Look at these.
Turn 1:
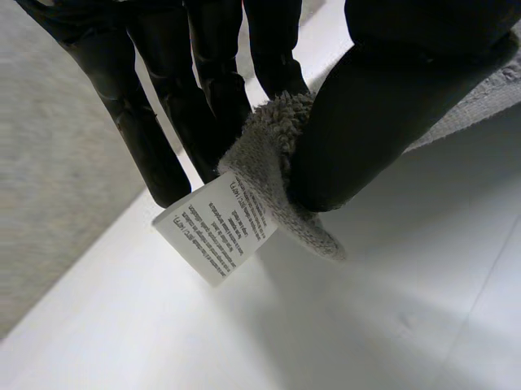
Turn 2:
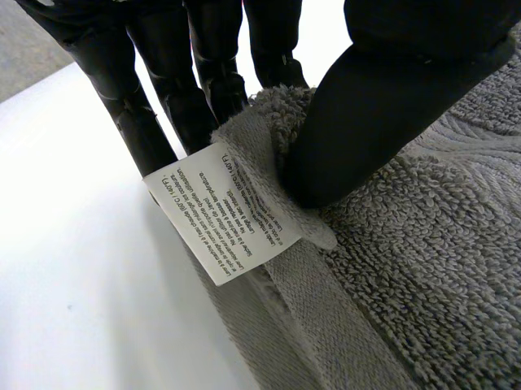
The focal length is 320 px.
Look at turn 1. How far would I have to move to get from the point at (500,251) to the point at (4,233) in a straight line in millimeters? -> ~611 mm
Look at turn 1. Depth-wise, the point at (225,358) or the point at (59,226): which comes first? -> The point at (225,358)
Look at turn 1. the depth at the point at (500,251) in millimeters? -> ~160 mm
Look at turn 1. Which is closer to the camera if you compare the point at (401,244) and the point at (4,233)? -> The point at (401,244)
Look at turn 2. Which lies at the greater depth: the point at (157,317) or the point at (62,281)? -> The point at (62,281)
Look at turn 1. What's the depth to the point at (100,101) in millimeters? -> ~528 mm
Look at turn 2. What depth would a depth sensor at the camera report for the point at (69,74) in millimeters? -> ~426 mm
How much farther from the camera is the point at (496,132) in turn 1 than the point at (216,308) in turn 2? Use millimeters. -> 87 mm
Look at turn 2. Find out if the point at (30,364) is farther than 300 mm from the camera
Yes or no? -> No
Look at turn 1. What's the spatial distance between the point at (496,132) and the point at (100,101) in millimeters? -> ~542 mm
